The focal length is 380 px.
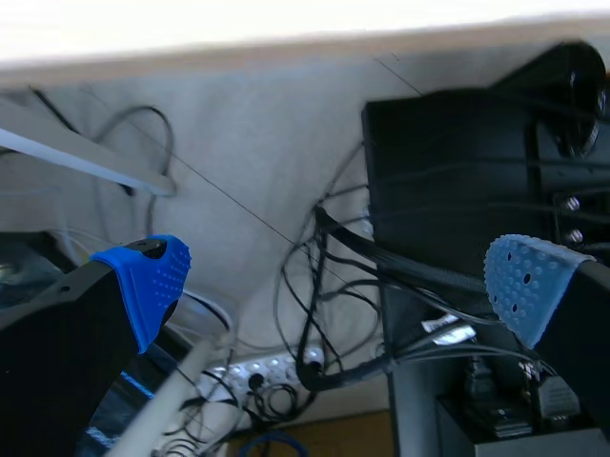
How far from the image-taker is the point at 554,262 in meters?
0.08

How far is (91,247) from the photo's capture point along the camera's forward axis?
0.83 metres

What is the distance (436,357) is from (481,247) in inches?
4.44

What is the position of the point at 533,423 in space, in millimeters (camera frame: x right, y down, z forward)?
(179, 149, 295)

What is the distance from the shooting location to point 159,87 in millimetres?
824

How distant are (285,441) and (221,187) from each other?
1.822ft

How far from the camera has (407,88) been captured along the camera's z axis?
0.85 meters

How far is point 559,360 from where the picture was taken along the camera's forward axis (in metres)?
0.08

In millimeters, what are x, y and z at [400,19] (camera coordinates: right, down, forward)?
(30, -71, 122)

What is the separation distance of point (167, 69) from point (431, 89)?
84.0 cm

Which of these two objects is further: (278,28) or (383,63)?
(383,63)

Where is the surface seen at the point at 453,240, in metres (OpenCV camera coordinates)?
(0.136, 0.004, 0.352)

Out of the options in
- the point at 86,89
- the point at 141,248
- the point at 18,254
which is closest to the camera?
the point at 141,248

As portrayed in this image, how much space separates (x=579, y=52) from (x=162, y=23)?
1.154 ft

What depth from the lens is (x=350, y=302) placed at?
33.84 inches

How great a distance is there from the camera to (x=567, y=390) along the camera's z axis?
0.30m

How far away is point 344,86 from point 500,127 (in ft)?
1.82

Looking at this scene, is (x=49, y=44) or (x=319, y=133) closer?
(x=49, y=44)

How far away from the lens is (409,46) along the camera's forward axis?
12.9 cm

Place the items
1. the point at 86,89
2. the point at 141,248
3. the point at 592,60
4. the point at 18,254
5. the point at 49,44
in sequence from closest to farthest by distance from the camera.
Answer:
the point at 141,248 → the point at 49,44 → the point at 592,60 → the point at 18,254 → the point at 86,89

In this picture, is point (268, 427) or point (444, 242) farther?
point (268, 427)

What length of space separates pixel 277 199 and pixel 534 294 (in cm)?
77.2

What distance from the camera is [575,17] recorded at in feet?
0.41
